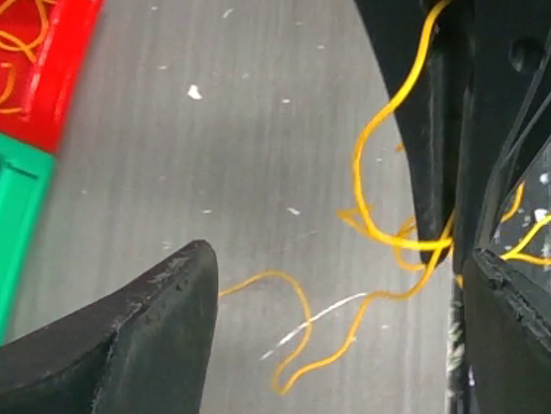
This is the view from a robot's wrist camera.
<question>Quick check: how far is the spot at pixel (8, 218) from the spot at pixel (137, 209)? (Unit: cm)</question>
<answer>7.8</answer>
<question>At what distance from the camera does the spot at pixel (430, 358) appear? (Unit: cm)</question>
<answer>42.4</answer>
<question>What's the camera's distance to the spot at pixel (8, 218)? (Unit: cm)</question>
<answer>37.7</answer>
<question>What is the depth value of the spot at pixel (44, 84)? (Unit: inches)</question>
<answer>15.3</answer>
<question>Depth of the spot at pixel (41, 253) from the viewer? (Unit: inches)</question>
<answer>16.3</answer>
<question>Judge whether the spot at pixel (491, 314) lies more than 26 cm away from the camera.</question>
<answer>No.</answer>
